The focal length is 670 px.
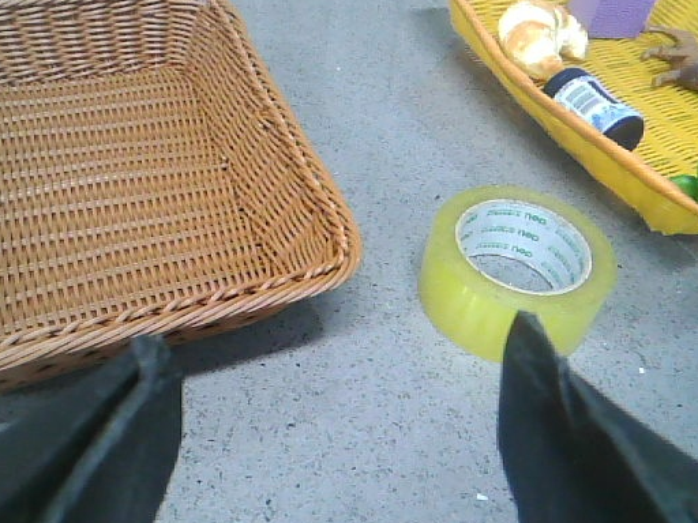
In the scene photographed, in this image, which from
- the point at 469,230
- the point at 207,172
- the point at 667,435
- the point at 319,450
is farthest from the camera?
the point at 207,172

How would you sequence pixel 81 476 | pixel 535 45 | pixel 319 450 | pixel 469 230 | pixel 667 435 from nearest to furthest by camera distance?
pixel 81 476, pixel 319 450, pixel 667 435, pixel 469 230, pixel 535 45

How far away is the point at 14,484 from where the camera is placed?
0.227 ft

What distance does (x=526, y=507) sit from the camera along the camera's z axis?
0.100 m

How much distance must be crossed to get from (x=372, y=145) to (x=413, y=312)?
17.4cm

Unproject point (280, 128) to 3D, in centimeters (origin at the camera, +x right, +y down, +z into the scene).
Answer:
(-4.4, -8.5, 42.4)

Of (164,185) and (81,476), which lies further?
(164,185)

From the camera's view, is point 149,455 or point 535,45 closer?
point 149,455

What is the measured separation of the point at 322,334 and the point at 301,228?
6.4 cm

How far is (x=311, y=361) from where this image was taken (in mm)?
380

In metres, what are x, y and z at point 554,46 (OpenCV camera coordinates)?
(0.182, -0.190, 0.587)

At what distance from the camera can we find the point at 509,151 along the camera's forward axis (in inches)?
21.53

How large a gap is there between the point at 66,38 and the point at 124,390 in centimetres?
50.2

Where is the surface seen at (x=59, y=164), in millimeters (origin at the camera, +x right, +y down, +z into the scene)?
(-196, -66, 456)

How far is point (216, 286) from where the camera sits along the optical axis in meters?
0.395

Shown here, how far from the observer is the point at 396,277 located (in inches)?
17.16

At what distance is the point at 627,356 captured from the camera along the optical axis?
1.342 feet

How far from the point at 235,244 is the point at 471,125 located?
253 mm

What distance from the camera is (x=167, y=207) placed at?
436 mm

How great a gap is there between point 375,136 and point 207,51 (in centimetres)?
14.8

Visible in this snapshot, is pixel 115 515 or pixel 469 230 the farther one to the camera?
pixel 469 230

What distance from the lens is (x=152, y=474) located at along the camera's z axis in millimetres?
98

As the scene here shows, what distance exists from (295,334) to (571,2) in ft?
1.675
